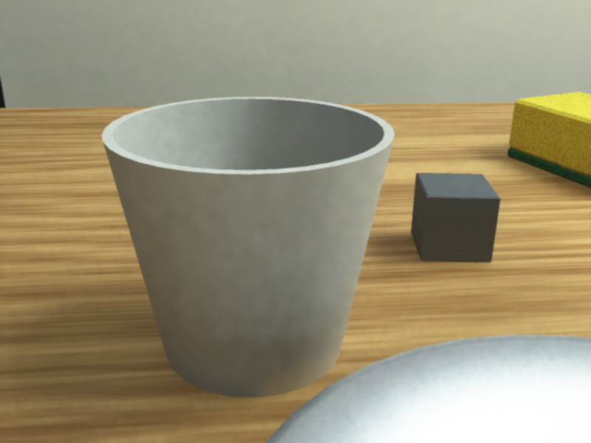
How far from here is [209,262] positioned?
175mm

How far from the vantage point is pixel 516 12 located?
0.658 meters

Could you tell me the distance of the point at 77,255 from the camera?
29.1 cm

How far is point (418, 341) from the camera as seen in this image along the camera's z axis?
23.1 centimetres

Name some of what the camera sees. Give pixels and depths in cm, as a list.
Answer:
- cup (250, 235): 16.8 cm

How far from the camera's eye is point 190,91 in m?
0.657

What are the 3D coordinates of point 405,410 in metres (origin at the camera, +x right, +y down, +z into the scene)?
(0.030, 0.051, 0.174)

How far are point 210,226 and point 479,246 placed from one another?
0.157m

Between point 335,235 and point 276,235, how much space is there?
0.72 inches

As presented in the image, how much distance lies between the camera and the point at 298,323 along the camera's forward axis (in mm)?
189

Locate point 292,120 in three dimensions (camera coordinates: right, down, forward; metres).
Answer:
(-0.001, -0.037, 0.236)

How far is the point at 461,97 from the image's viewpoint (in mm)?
688

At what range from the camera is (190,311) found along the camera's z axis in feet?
0.614

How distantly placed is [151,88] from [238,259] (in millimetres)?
517

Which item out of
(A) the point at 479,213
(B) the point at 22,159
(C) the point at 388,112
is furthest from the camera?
(C) the point at 388,112

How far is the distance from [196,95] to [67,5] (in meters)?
0.145

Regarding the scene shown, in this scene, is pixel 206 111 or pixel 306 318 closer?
pixel 306 318

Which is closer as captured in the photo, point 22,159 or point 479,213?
point 479,213
